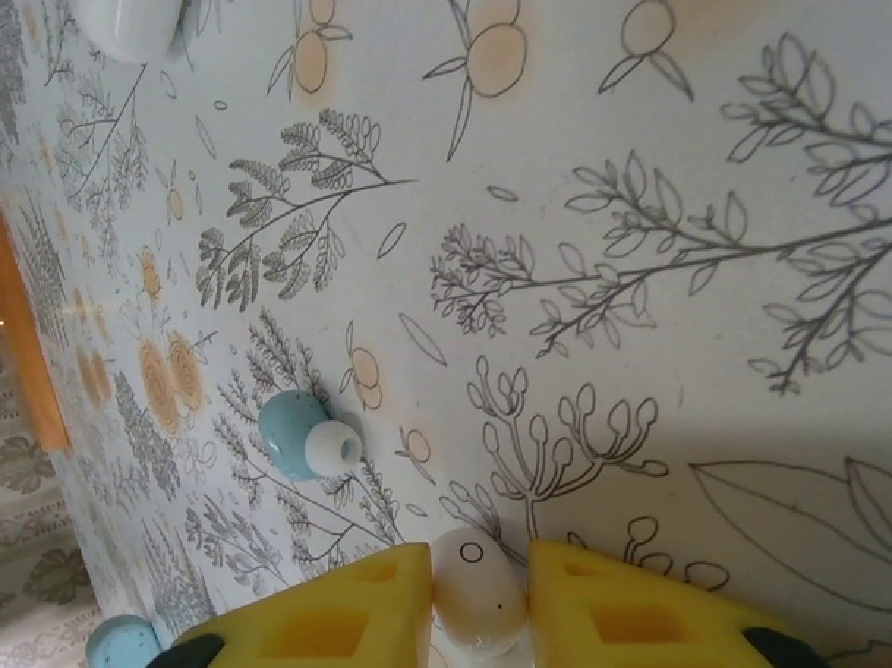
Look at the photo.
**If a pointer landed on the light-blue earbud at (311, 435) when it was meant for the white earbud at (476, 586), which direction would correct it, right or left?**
Right.

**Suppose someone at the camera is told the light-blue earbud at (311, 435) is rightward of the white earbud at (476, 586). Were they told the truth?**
No.

